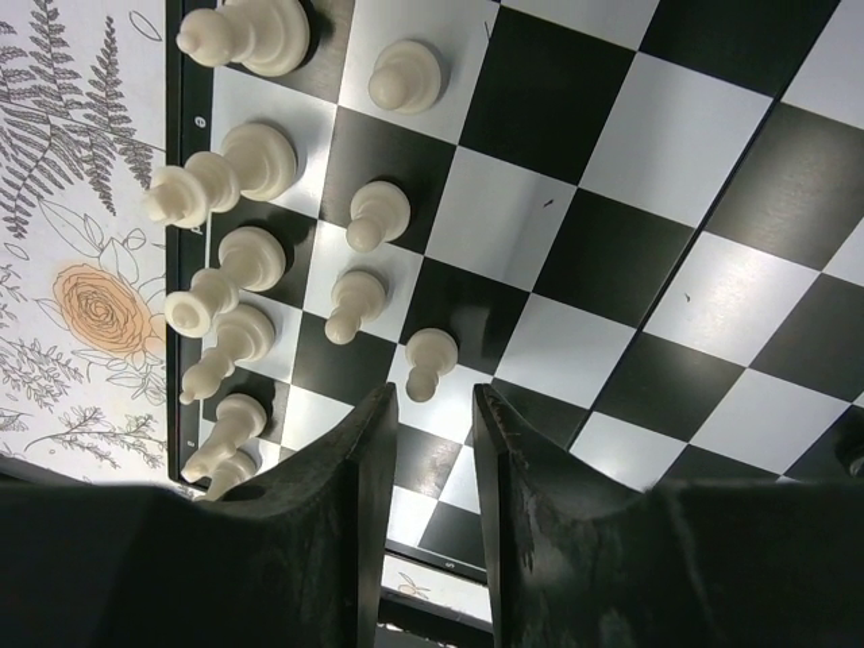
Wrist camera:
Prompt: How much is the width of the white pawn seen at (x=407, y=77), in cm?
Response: The physical width of the white pawn seen at (x=407, y=77) comes out to 1.5 cm.

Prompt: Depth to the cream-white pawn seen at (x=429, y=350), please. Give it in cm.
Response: The cream-white pawn seen at (x=429, y=350) has a depth from the camera of 15.5 cm.

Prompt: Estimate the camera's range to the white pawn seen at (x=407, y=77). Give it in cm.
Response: The white pawn seen at (x=407, y=77) appears at a camera distance of 11.5 cm.

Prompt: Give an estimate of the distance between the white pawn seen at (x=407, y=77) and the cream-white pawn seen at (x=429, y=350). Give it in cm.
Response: A string stretched from the white pawn seen at (x=407, y=77) to the cream-white pawn seen at (x=429, y=350) would measure 7.3 cm.

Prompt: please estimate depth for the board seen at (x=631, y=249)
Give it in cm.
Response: The board seen at (x=631, y=249) sits 13.7 cm from the camera.

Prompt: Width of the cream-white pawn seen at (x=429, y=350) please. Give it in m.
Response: The width across the cream-white pawn seen at (x=429, y=350) works out to 0.014 m.

